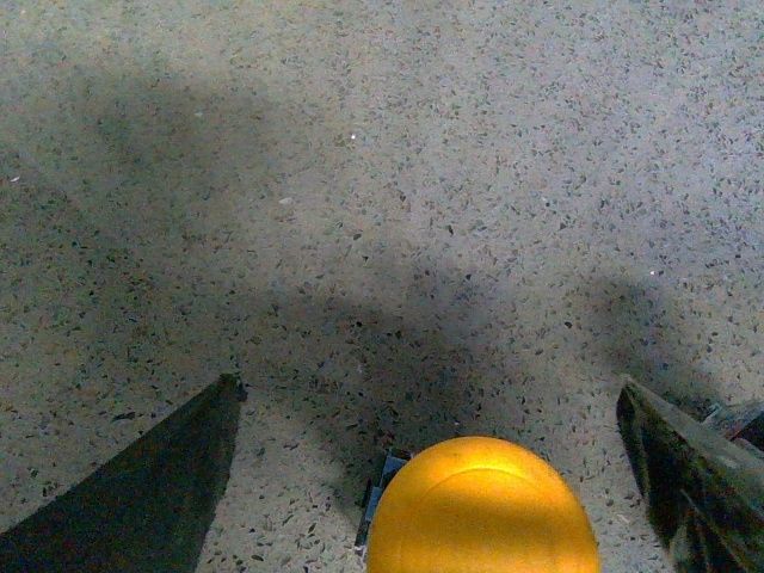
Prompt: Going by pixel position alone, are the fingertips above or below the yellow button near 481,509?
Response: above

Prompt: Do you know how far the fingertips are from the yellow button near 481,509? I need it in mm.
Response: ~31 millimeters

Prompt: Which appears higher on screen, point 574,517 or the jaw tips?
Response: the jaw tips

